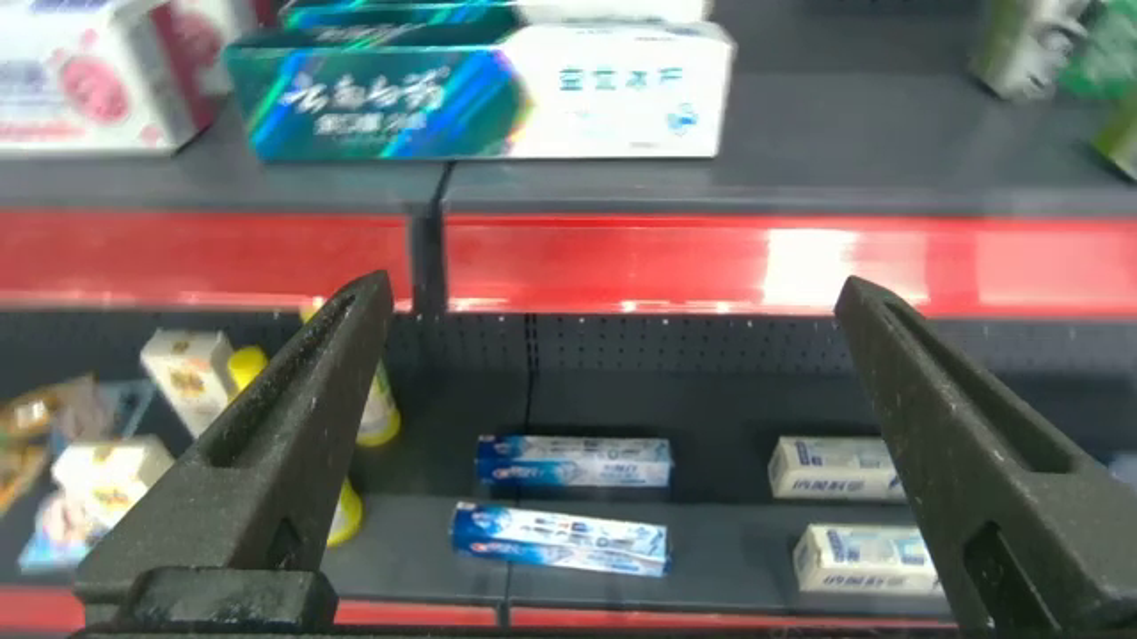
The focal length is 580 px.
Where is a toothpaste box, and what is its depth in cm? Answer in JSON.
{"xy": [519, 535], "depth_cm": 52.8}
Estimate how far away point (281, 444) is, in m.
0.082
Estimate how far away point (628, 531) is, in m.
0.539
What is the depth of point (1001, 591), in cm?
7.7
